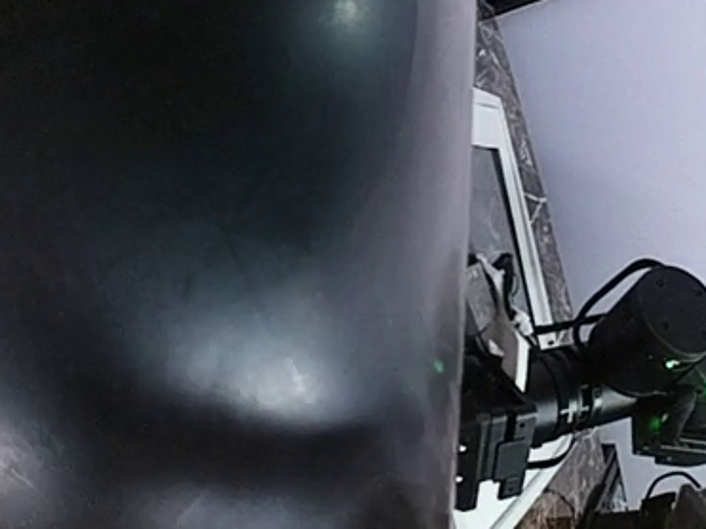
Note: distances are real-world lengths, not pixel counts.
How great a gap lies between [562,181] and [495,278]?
689 millimetres

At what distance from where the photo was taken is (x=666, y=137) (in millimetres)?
856

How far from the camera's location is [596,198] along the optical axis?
926mm

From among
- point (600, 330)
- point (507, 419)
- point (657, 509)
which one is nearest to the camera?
point (507, 419)

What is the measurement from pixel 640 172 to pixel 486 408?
69.9cm

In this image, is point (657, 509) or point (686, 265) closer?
point (657, 509)

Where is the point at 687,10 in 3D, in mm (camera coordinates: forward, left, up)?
(809, -485, 363)

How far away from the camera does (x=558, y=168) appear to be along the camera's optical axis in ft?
3.121

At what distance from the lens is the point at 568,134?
0.935 m

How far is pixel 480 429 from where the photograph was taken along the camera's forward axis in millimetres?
311

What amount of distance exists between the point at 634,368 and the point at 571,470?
1.592 feet

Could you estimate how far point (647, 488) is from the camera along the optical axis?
91.9 centimetres

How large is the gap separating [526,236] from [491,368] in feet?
1.517

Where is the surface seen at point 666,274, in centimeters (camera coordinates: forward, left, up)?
(32.3, -16.7, -0.8)

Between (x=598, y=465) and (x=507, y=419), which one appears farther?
(x=598, y=465)

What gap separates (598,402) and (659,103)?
2.180 ft

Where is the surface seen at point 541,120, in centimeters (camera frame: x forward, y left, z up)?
(95.4, -28.8, 21.8)

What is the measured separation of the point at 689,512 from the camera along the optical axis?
86 mm

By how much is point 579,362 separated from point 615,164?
63.6cm

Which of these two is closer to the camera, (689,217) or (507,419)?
(507,419)

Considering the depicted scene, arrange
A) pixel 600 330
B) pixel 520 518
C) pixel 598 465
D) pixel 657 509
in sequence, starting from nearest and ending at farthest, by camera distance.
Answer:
pixel 600 330 < pixel 520 518 < pixel 657 509 < pixel 598 465

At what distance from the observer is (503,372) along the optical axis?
1.079ft

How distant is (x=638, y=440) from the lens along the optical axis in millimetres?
376
